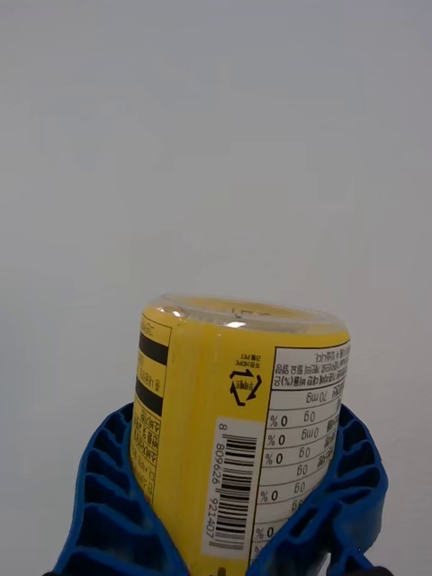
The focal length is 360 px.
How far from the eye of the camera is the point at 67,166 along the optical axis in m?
0.348

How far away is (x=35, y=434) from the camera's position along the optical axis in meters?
0.339

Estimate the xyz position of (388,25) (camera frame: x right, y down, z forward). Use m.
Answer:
(0.121, -0.183, 0.241)

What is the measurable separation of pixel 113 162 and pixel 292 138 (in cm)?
16.4

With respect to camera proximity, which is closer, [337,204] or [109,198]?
[337,204]

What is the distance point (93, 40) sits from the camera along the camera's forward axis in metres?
0.345

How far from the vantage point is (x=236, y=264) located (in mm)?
262

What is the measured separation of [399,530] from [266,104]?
0.966ft

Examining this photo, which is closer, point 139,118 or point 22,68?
point 139,118

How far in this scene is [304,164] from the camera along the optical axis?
24.9 centimetres

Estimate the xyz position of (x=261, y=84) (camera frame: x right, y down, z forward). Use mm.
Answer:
(37, -156, 265)

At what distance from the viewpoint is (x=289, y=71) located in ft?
0.848

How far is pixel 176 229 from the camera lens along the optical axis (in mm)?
287

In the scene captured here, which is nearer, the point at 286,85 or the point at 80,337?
the point at 286,85

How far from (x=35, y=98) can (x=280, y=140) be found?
10.81 inches

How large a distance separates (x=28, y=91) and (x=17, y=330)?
25.2 cm

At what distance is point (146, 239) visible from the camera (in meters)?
0.302

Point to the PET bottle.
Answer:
(239,423)
